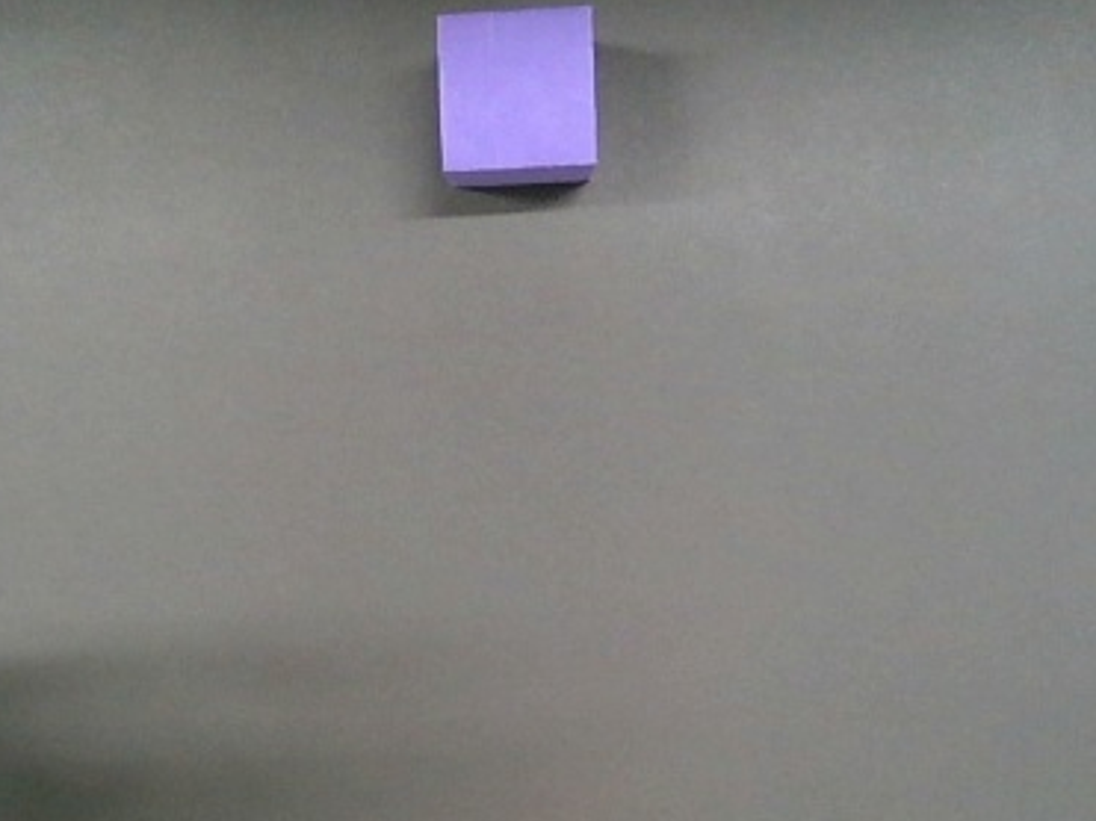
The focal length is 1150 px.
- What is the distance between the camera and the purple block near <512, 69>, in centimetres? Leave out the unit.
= 44.4
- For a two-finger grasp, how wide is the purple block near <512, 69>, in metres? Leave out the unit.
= 0.059
